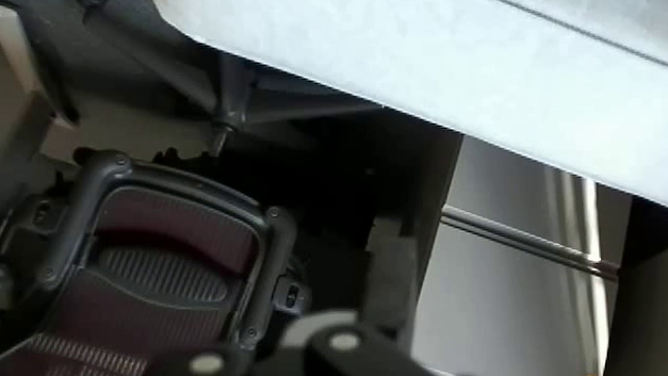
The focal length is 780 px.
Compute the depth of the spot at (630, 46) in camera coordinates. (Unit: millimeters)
Around 553 mm.
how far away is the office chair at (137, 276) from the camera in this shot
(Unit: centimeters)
Around 150.0 cm.
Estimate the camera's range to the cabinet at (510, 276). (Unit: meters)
Around 1.418 m.
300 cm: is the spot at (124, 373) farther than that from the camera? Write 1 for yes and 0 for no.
0
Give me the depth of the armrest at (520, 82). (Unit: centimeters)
Around 63.6 cm.
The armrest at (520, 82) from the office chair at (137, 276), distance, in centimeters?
Around 103.1 cm.
